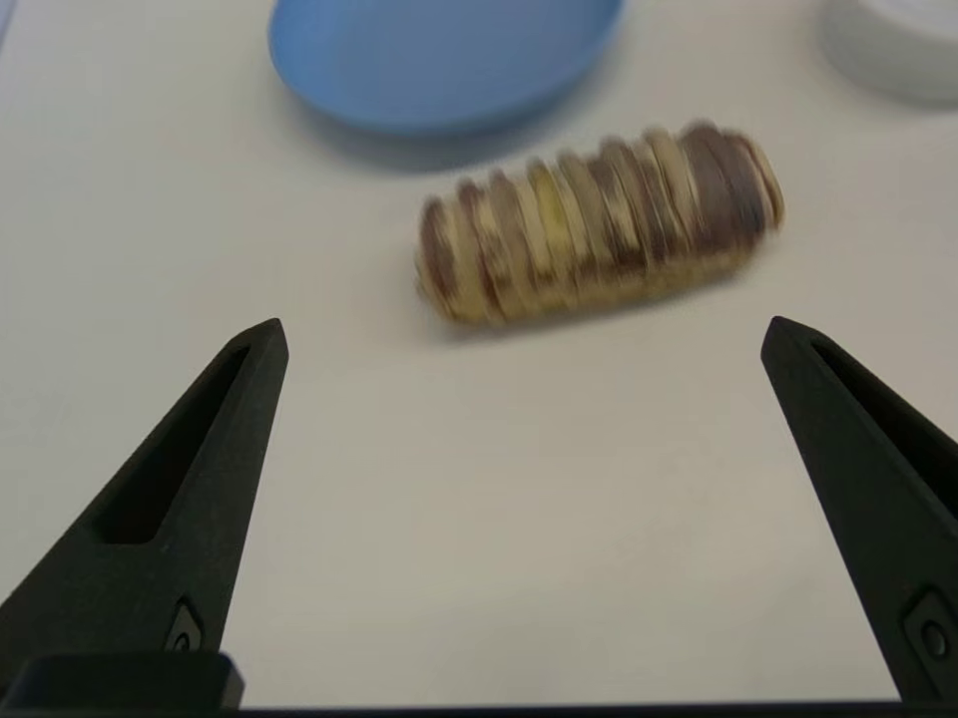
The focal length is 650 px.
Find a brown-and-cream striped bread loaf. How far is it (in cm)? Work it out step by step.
Pixel: (599, 220)
Edge pixels: (416, 267), (780, 187)
Apparent size = √((780 - 416)² + (267 - 187)²) = 373 px
Actual size ≈ 14.8 cm
Distance from the camera = focal length · actual size / apparent size = 650 · 14.8 / 373 = 25.8 cm
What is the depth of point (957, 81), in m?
0.29
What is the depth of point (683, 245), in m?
0.25
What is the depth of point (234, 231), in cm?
32.8
